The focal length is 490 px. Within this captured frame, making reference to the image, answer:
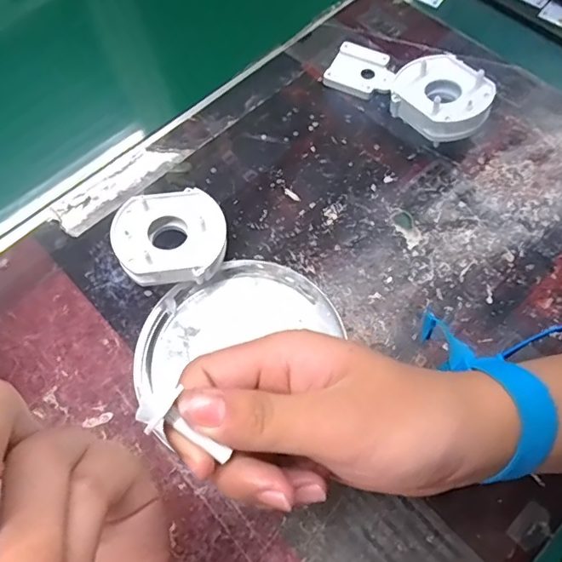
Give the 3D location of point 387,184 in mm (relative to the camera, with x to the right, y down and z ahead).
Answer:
(78, -71, 362)

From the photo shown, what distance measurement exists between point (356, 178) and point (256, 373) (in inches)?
8.36

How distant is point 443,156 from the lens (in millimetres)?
370

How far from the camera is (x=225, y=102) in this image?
40.5cm

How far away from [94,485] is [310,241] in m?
0.23

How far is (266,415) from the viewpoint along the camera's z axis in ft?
0.60

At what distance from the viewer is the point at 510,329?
31.2cm

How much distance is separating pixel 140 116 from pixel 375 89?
76.9cm

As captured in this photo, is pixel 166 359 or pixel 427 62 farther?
pixel 427 62

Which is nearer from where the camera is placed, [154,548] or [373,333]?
[154,548]

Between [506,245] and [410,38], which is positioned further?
[410,38]

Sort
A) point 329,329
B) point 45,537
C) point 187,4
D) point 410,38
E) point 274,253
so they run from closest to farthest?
point 45,537
point 329,329
point 274,253
point 410,38
point 187,4

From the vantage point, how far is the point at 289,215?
1.167 ft

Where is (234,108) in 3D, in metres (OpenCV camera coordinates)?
(-0.038, -0.140, 0.401)

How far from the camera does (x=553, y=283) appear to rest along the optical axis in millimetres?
325

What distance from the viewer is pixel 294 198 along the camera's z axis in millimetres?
361

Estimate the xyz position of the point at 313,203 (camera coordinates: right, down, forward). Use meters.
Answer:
(0.024, -0.056, 0.359)

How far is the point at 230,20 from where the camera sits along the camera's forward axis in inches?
31.67

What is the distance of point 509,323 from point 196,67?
0.79 m

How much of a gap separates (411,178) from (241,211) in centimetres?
12.8

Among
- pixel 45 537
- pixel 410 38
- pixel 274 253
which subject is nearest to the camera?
pixel 45 537

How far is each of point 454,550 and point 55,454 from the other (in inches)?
8.54

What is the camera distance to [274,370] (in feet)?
0.65
